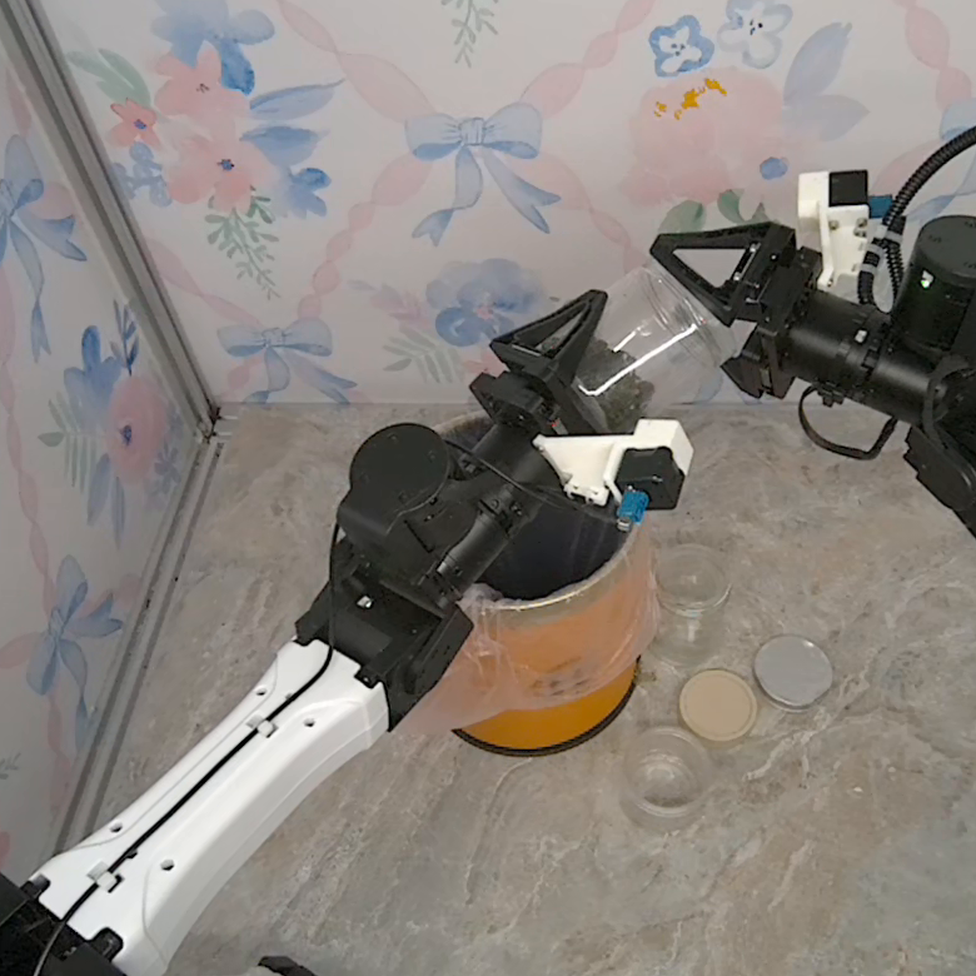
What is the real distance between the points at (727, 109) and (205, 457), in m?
0.78
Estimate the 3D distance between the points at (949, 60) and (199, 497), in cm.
98.0
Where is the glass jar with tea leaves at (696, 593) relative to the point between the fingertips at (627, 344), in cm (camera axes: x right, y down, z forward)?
7.8, 19.6, 29.3
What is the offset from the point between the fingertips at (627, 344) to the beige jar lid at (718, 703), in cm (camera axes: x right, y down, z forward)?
10.4, 31.2, 32.2
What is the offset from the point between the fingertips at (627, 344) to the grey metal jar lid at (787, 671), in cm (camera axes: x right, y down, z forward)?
18.2, 28.5, 35.6
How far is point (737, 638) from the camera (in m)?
1.02
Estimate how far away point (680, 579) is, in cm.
93.6
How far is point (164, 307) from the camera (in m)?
1.12
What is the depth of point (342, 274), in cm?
111.0
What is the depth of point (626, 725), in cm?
95.4
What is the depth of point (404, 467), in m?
0.51
